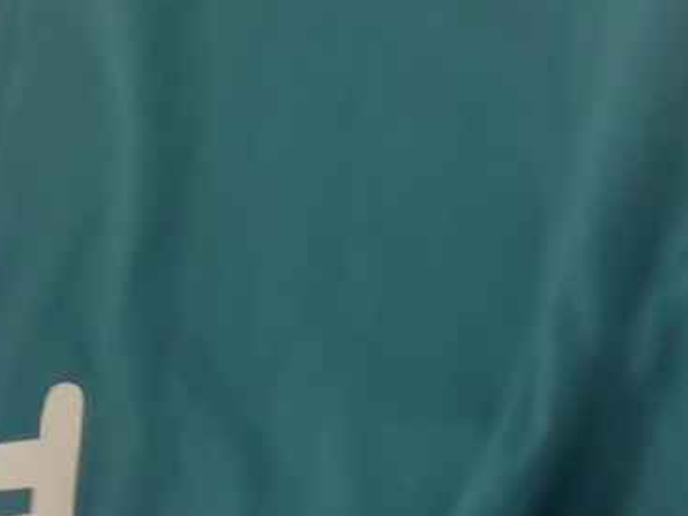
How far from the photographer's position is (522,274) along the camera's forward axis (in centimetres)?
25.6

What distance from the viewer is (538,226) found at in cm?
25.8

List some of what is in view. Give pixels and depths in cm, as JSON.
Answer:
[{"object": "shirt", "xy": [332, 130], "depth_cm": 29.2}]

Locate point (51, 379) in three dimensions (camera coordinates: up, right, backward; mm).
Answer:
(-33, -79, -302)

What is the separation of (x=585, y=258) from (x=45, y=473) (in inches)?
5.86

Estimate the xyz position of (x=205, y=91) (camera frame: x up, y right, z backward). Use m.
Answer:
(0.046, -0.038, -0.315)

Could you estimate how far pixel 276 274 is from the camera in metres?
0.284

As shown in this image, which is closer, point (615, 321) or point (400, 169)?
point (615, 321)

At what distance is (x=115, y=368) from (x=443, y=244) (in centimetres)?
9.3

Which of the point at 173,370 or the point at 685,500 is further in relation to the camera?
the point at 173,370

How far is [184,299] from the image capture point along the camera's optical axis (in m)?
0.293

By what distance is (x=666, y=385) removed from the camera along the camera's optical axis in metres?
0.232

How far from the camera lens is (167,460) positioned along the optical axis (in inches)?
10.90

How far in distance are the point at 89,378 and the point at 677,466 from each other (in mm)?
150

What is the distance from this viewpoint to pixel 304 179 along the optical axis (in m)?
0.291

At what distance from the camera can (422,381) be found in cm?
25.6

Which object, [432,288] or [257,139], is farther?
[257,139]
